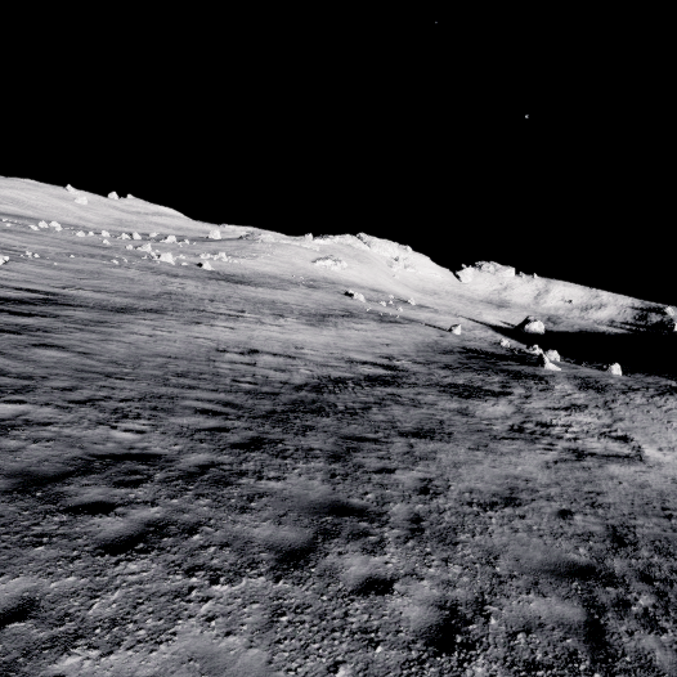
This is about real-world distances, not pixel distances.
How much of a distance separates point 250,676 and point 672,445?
68.6 feet

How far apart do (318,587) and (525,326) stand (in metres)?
70.8

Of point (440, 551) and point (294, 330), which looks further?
point (294, 330)

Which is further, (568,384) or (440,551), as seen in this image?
(568,384)

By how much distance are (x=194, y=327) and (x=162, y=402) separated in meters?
12.5

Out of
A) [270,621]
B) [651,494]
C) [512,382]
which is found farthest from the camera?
[512,382]

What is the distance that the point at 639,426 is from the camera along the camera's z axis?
19.7m

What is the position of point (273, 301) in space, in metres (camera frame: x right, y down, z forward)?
(-6.38, -3.61, 41.35)

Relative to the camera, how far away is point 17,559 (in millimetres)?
4784

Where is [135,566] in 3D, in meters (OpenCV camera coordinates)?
(-2.41, 2.73, 5.01)

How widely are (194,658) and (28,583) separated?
6.61 feet

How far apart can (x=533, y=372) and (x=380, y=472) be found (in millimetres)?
23458

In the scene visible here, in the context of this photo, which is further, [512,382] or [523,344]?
[523,344]

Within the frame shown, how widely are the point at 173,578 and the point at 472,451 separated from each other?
9646 millimetres

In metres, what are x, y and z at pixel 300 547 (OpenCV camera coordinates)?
(-0.54, 3.06, 6.03)

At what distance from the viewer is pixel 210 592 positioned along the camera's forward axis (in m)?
4.83

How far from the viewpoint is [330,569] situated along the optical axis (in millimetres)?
5665

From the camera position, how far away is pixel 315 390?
15675 mm

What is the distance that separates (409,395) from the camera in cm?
1801

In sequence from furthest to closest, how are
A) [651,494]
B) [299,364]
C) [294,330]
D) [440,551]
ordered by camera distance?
1. [294,330]
2. [299,364]
3. [651,494]
4. [440,551]

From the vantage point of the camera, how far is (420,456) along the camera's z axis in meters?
11.0

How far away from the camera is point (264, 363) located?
18.2m

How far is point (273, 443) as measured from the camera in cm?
993
